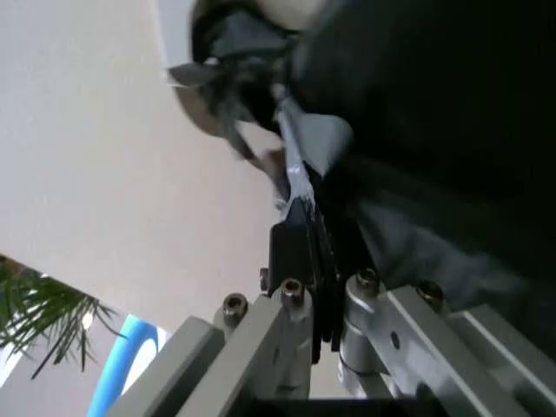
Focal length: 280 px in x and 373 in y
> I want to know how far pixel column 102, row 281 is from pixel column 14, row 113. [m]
approx. 0.288 m
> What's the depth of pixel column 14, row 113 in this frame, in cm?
approx. 28.8 cm
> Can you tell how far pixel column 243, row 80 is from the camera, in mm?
approx. 145 mm
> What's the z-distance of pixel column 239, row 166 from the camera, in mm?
approx. 240 mm
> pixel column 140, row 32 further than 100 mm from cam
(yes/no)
yes
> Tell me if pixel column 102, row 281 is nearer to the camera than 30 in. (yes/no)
yes
